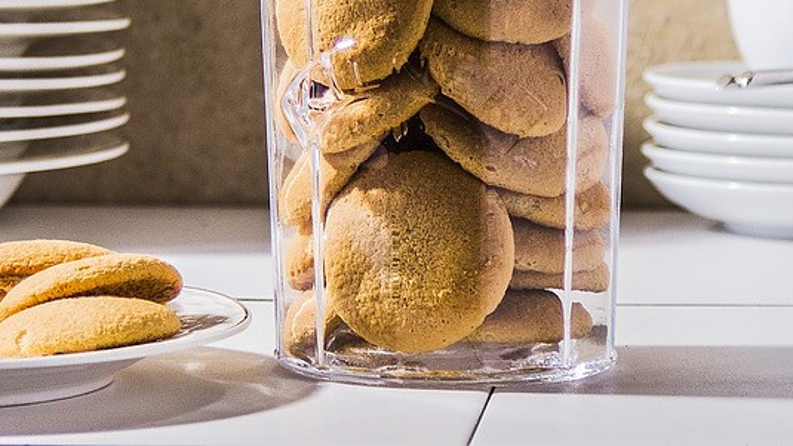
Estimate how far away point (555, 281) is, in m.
0.839
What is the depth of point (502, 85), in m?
0.816
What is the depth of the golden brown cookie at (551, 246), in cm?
83.4
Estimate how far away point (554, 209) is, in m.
0.836
